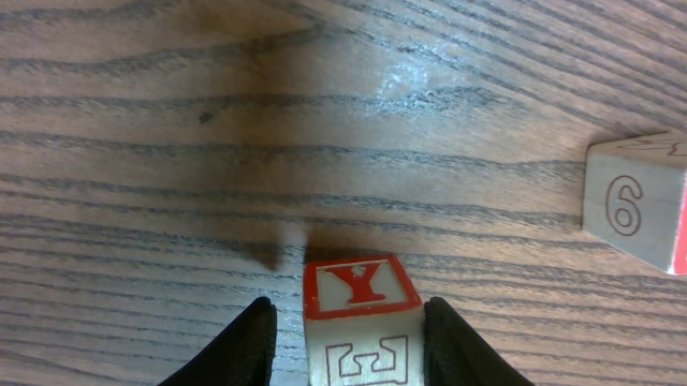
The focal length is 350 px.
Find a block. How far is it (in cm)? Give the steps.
Pixel: (363, 312)
Opposite edges: (304, 320), (423, 320)
Size in the image = 423 - 304 = 119 px
Physical size: about 2.9 cm
Depth = focal length * physical size / size in the image = 350 * 2.9 / 119 = 8.5 cm
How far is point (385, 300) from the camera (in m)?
0.089
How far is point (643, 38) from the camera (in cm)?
10.0
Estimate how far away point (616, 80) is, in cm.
10.3
